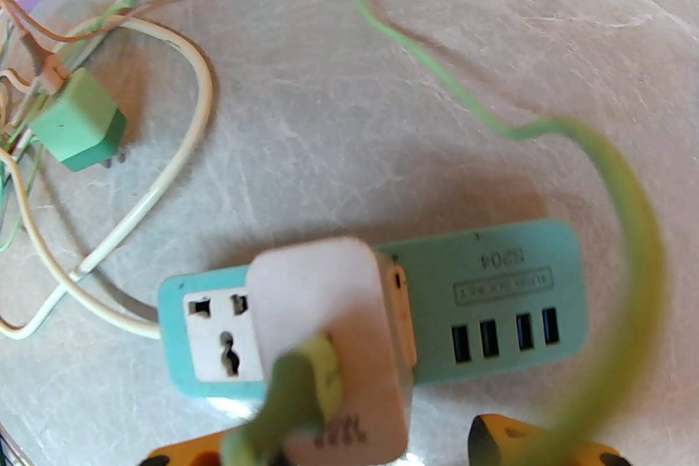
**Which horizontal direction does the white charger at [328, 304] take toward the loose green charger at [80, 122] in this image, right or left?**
left

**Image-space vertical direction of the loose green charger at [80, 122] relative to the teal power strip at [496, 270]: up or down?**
up

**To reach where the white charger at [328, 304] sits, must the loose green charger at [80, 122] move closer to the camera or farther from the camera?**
closer

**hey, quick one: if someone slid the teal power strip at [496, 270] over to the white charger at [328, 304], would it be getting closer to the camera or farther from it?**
closer

